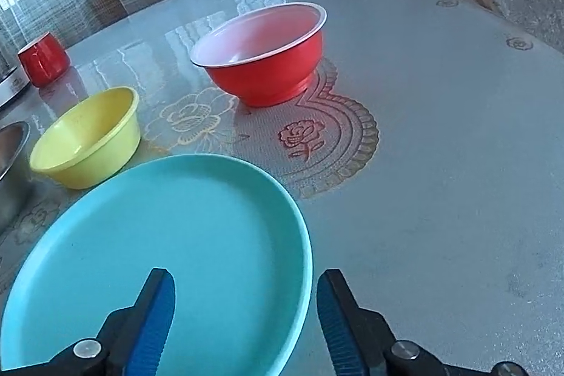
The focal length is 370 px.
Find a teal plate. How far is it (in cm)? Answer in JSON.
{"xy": [207, 218], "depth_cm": 22.6}
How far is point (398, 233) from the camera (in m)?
0.176
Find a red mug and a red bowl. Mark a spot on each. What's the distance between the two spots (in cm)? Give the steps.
Red mug: pixel (45, 59), depth ≈ 60.1 cm
Red bowl: pixel (254, 62), depth ≈ 24.7 cm
Gap in the image plane ≈ 40.5 cm
Depth gap = 60.1 - 24.7 = 35.4 cm
Total distance = √(gap in the image plane² + depth gap²) = √(40.5² + 35.4²) = 53.8 cm
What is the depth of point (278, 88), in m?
0.277
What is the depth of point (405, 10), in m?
0.360
